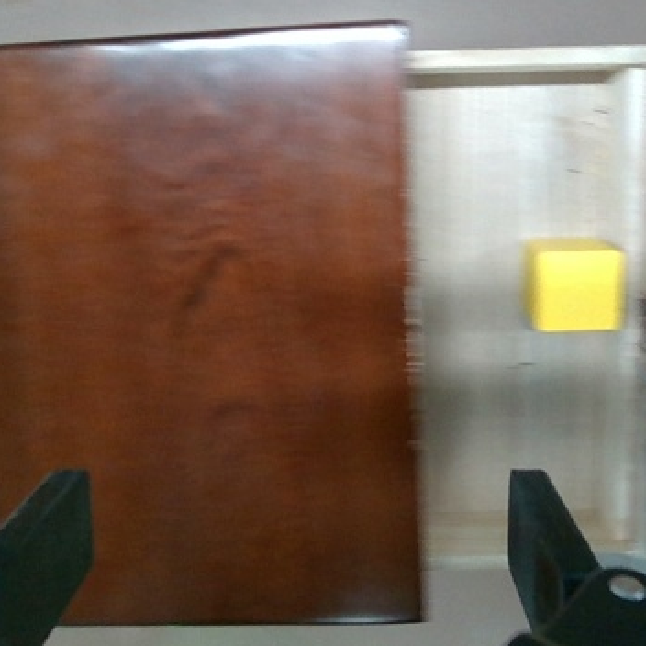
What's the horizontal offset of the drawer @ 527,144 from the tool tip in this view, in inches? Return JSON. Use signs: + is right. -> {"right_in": 5.0}
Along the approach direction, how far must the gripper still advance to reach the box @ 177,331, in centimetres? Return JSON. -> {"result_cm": 22.9}
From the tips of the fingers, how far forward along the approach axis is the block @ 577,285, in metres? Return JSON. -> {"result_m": 0.259}
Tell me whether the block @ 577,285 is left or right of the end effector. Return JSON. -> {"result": "right"}
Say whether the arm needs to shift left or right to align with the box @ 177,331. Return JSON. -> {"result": "left"}
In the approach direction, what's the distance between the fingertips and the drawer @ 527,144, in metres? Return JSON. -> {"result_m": 0.302}
